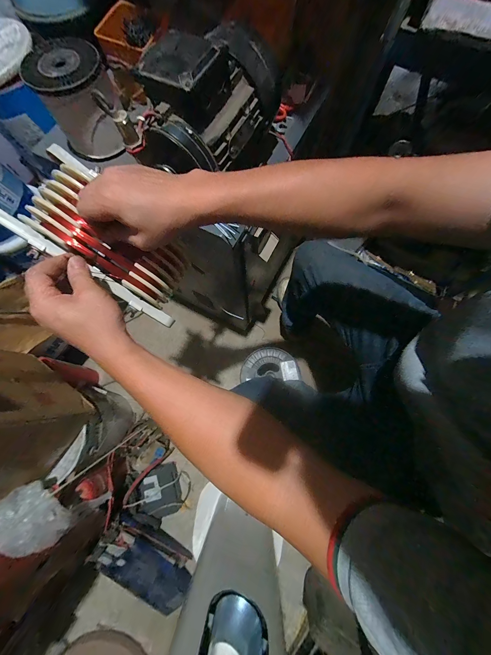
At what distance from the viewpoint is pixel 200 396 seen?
26.1 cm

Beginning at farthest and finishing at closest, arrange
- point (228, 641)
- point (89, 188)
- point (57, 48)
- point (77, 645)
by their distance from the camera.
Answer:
point (77, 645) → point (228, 641) → point (57, 48) → point (89, 188)

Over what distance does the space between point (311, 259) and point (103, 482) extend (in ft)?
3.02

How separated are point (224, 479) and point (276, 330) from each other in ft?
2.84

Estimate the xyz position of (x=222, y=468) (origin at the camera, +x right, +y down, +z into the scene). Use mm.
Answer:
(-22, 137, 234)

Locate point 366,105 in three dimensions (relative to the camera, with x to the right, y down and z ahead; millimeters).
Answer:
(321, -590, 641)

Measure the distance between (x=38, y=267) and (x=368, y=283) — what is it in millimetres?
563

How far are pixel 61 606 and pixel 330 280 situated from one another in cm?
134.6

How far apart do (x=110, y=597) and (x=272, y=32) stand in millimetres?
1726

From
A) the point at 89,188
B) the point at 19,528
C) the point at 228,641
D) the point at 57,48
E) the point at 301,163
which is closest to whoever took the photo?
the point at 89,188

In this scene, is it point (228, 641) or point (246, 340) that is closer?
point (228, 641)

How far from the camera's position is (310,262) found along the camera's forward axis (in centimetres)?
57.7

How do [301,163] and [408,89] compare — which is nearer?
[301,163]

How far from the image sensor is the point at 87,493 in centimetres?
70.2

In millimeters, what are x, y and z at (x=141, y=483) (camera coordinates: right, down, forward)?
(-391, 584, 905)

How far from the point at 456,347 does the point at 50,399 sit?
2.680 ft

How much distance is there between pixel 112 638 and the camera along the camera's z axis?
32.16 inches

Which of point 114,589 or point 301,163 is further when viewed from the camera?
point 114,589

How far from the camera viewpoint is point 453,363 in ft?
0.90

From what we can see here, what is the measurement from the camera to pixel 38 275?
24.7cm

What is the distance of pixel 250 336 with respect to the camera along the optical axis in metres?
1.07

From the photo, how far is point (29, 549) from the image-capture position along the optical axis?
1.720ft

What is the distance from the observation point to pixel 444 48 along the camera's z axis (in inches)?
17.42
